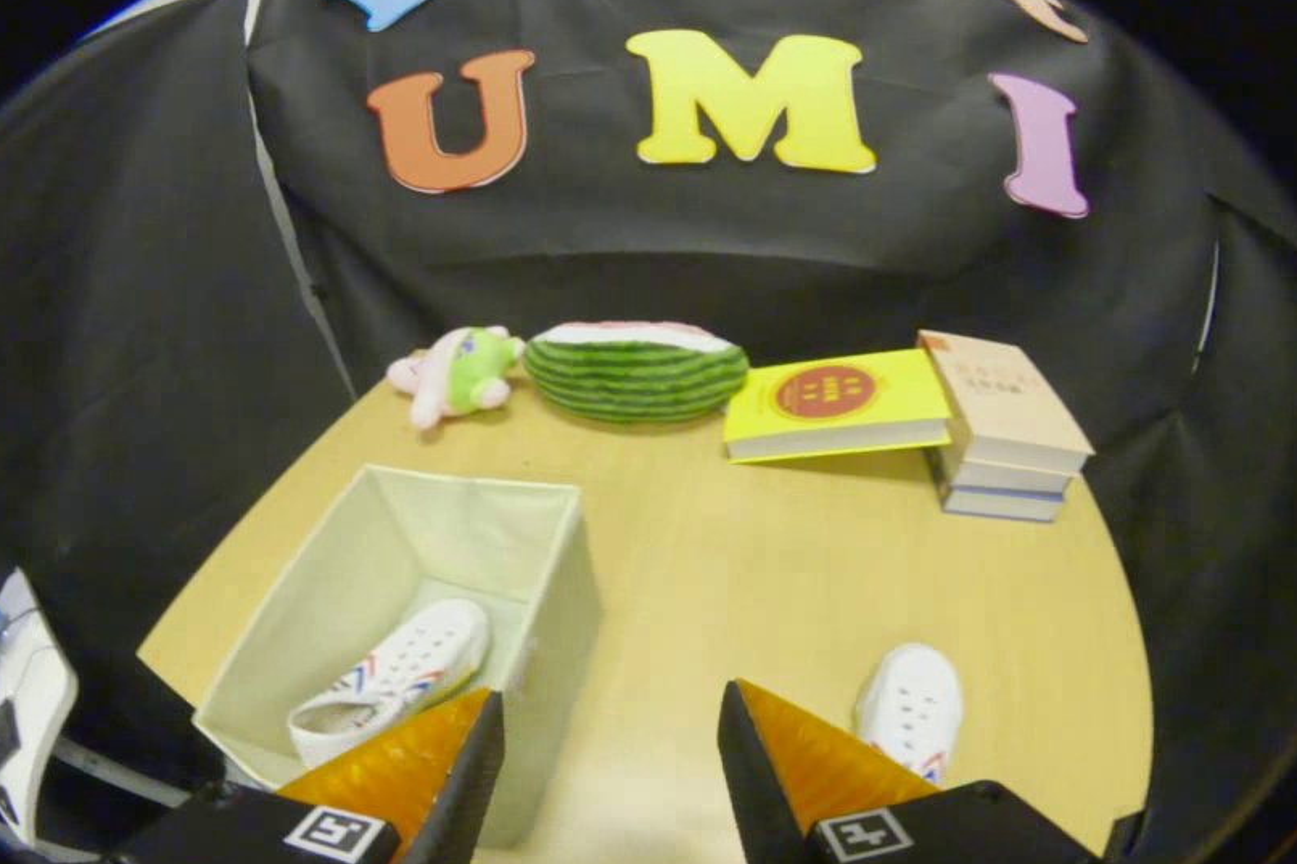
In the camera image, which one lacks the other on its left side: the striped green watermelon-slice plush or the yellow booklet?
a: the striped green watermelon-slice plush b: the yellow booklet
a
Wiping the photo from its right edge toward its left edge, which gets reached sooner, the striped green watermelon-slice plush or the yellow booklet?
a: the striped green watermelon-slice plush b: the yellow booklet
b
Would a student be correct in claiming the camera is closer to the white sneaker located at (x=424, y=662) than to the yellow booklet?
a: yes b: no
a
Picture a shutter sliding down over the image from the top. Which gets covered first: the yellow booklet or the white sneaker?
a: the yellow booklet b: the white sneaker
a
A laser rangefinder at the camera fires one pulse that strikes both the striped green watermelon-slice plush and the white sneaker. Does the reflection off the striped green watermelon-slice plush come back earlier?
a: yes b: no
b
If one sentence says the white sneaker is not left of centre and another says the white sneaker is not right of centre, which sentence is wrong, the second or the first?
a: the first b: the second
a
